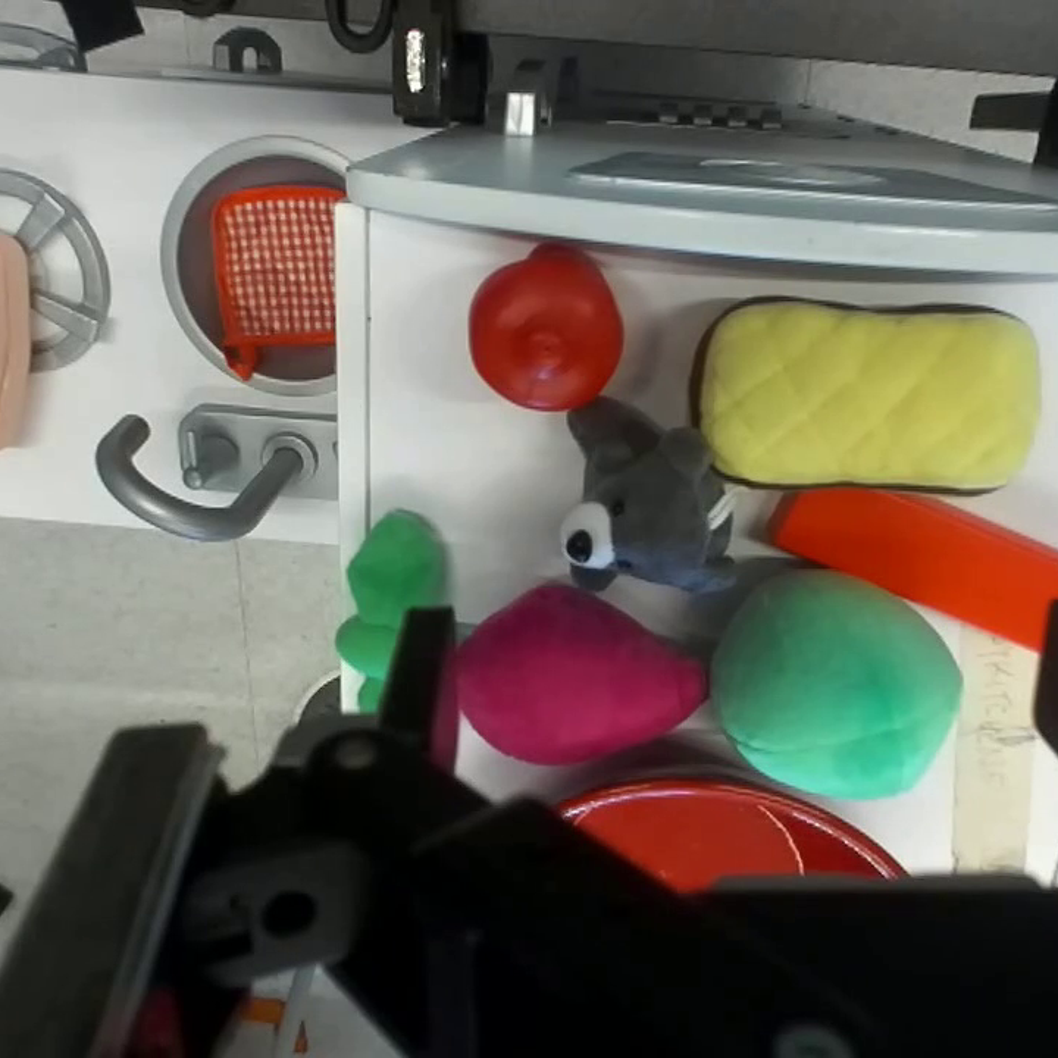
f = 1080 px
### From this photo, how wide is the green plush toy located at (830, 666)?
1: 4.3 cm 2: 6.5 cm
2

